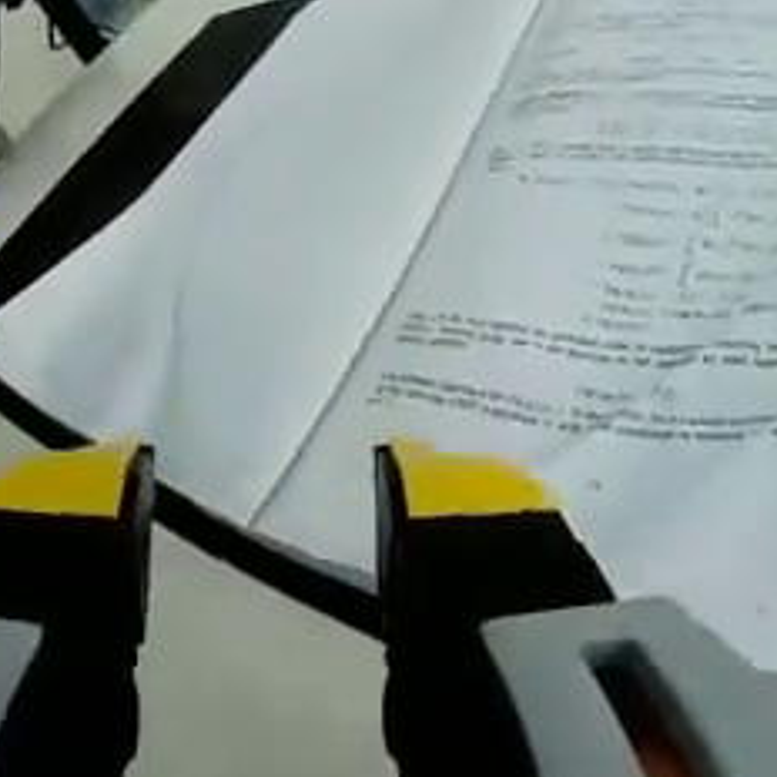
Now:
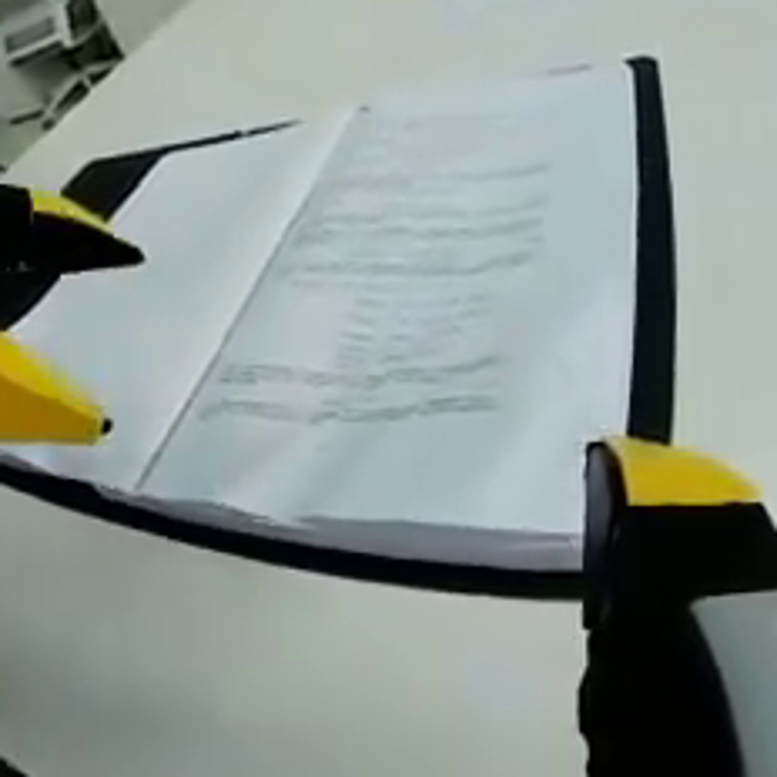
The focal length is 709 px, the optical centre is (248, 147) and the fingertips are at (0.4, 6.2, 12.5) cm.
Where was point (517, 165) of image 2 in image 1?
out of view
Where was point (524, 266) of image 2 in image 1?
out of view
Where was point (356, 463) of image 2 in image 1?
[668, 522]
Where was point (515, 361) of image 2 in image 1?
out of view
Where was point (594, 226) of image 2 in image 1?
out of view
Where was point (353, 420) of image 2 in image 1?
[645, 435]
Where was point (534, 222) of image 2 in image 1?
out of view
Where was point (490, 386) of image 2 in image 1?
out of view
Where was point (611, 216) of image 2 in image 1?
out of view
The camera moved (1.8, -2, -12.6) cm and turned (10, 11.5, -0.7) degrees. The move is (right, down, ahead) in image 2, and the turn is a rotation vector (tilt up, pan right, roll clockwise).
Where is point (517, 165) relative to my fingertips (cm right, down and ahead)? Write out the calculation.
Same point in image 1: out of view, so can't triangulate
Depth by eye ≈ 34.3 cm
Right of the camera ≈ 13.7 cm
Down from the camera ≈ 0.9 cm
Offset = (right, down, depth) − fingertips = (13.7, 0.9, 34.3) − (0.4, 6.2, 12.5) = (13.3, -5.3, 21.8) cm
Between the fingers? no
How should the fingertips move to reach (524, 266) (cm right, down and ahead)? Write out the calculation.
Same point in image 1: out of view, so can't triangulate
Depth by eye ≈ 28.0 cm
Right of the camera ≈ 11.6 cm
Down from the camera ≈ 5.0 cm
Offset = (right, down, depth) − fingertips = (11.6, 5.0, 28.0) − (0.4, 6.2, 12.5) = (11.2, -1.2, 15.5) cm
Between the fingers? no
